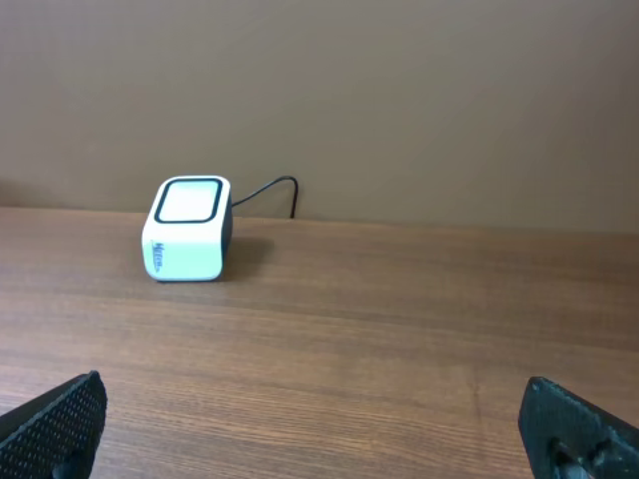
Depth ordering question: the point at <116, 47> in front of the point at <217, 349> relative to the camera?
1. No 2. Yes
1. No
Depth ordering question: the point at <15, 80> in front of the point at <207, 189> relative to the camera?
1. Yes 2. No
2. No
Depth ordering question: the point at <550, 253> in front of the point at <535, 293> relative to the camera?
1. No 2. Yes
1. No
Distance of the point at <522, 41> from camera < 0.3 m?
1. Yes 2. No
2. No
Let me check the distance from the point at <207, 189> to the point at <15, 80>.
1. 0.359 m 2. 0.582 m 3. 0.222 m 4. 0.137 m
1. 0.359 m
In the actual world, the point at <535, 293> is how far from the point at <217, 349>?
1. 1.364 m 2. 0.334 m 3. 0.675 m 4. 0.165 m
2. 0.334 m
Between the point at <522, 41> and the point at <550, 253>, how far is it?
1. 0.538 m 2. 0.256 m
2. 0.256 m
